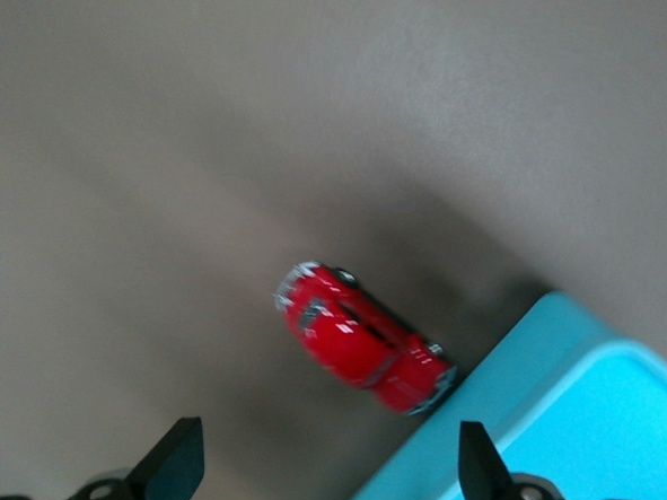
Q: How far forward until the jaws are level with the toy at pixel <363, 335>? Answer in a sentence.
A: Ignoring sideways offset, the toy at pixel <363, 335> is ahead of the fingertips along the gripper's axis by 79 millimeters.
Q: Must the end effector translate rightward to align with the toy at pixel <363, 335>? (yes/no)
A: yes
